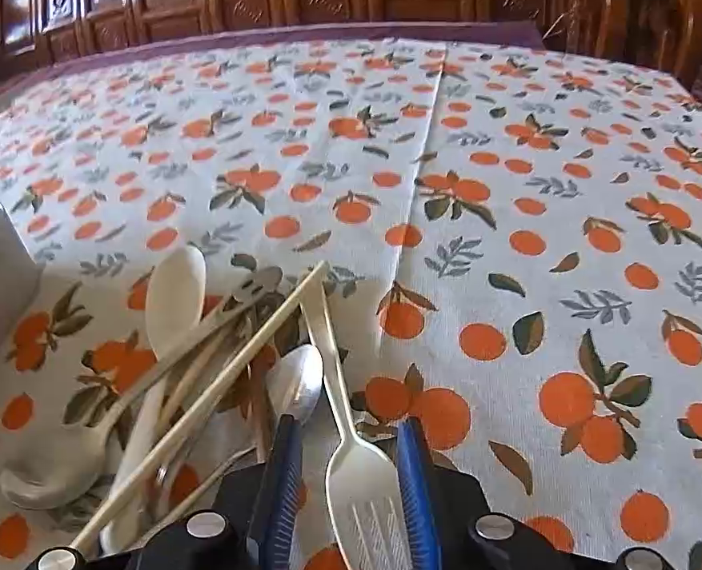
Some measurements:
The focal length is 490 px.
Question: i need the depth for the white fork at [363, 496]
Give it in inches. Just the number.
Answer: 5.7

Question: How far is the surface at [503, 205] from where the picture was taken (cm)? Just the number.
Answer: 28.7

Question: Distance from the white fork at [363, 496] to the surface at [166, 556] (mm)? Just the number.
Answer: 87

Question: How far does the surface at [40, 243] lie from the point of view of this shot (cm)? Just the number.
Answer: 30.5

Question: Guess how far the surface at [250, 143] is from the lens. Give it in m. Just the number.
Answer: 0.374

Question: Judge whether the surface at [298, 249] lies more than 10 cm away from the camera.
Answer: yes

